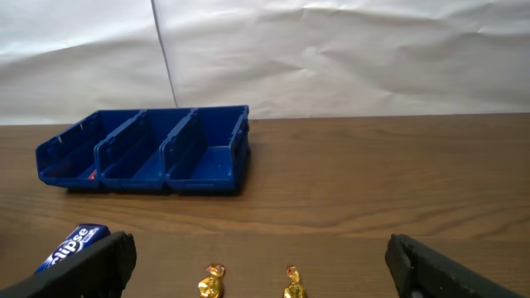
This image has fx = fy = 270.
Which of the blue tray near (174, 149) and the gold-wrapped candy near (210, 285) is the camera farther from?
The blue tray
Measure the blue tray near (174, 149) for me, longest side.
12.4 in
how far away is the blue pack near (89, 233) from the camera in this shot
12.4 in
